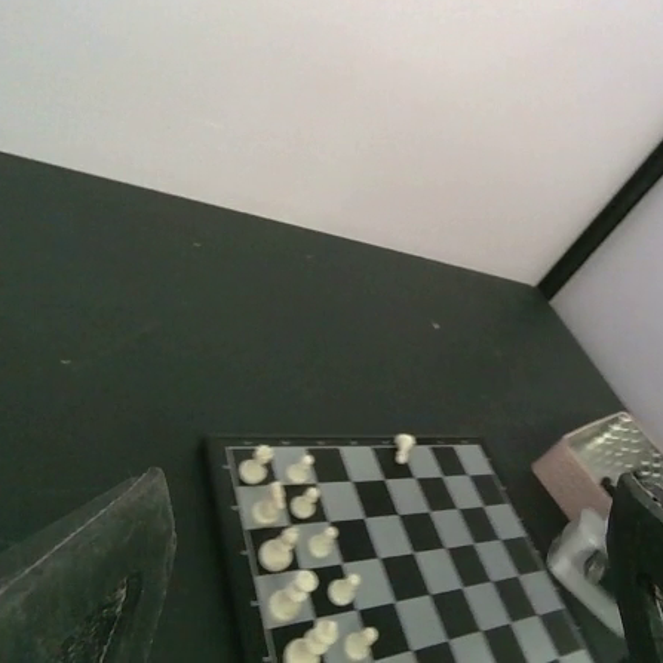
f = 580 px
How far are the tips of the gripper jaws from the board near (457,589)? Straight-line range from the fingertips to the board near (457,589): 377 mm.
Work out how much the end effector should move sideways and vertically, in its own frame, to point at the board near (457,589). The in-plane displacement from the gripper axis to the board near (457,589) amounts to 46 mm right and 299 mm down.
